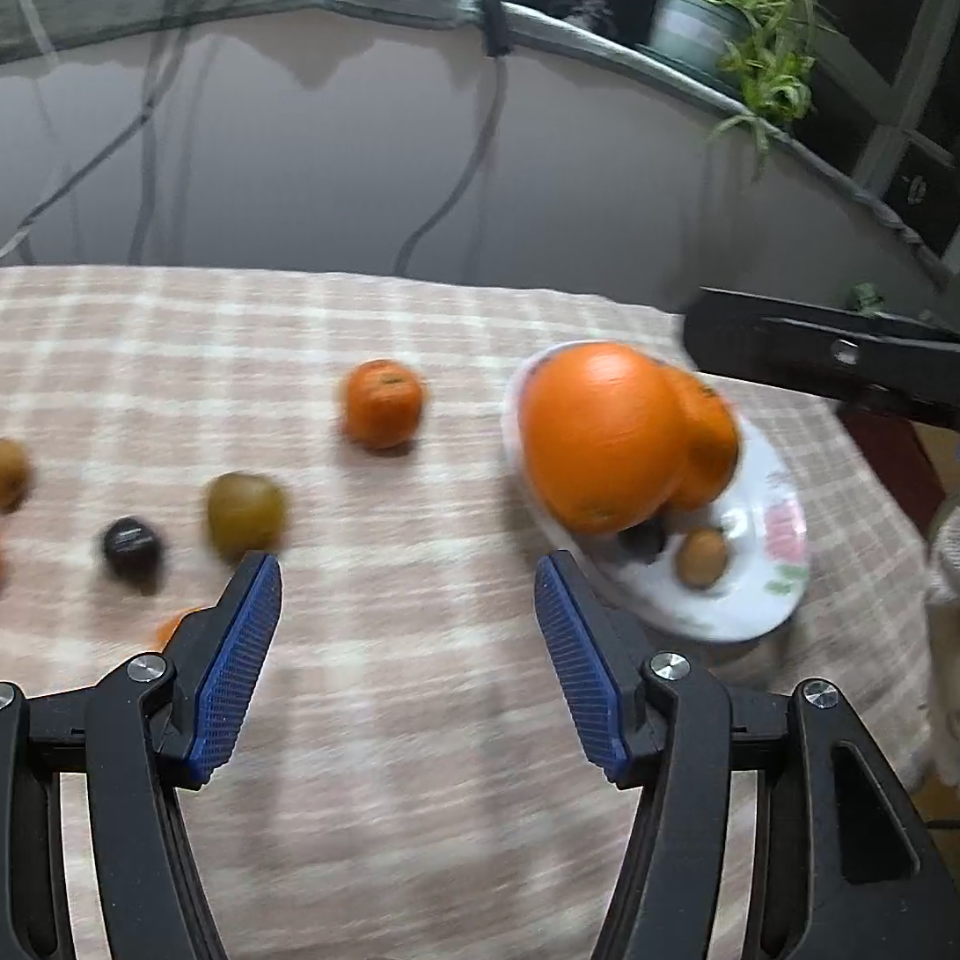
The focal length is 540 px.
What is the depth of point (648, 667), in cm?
7.2
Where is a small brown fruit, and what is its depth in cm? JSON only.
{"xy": [2, 472], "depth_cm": 16.4}
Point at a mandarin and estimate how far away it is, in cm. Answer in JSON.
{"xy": [382, 403], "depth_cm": 22.3}
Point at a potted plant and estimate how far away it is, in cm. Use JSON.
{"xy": [728, 27], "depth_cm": 38.2}
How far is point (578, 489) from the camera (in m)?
0.175
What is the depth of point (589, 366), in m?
0.184
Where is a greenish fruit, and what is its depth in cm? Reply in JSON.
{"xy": [245, 513], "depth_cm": 17.5}
